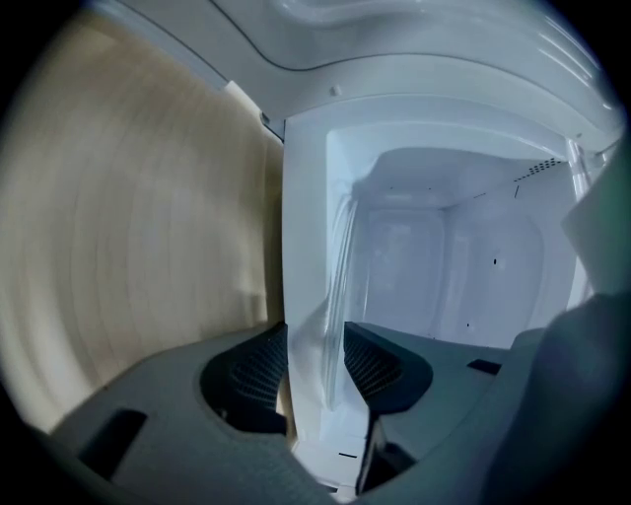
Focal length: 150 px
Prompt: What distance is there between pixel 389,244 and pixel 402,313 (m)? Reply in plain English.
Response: Roughly 0.129 m.

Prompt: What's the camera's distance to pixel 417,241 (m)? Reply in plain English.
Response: Roughly 0.220 m.

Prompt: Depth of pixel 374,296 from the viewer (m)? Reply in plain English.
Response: Depth: 0.267 m.

